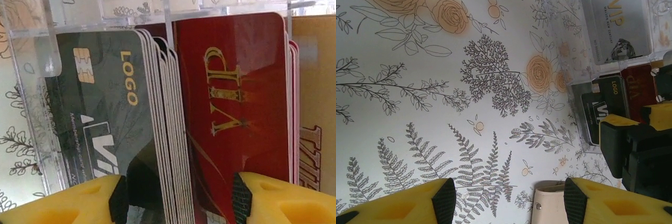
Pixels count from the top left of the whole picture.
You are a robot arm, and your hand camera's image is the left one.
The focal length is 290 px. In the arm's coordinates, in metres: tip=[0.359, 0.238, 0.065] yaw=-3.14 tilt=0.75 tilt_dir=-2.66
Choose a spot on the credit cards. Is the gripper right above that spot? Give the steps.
Credit cards: pixel (234, 90)
Spot straight below the gripper: (180, 187)
Offset right in the image ≈ 0.011 m
Offset up in the image ≈ 0.031 m
Image right, in the arm's axes = (cos(yaw), sin(yaw)) = (cos(-3.14), sin(-3.14)) = (-1.000, -0.002)
Image up, in the arm's axes = (-sin(yaw), cos(yaw)) = (0.002, -1.000)
Move = offset right * image right + offset up * image up = 0.011 * (-1.000, -0.002) + 0.031 * (0.002, -1.000) = (-0.011, -0.031) m
Goal = tip + move = (0.359, 0.238) + (-0.011, -0.031) = (0.348, 0.207) m
Length of the move = sqrt((-0.011)^2 + (-0.031)^2) = 0.033 m
Lined up (within 0.02 m)? 0.033 >= 0.02, so no
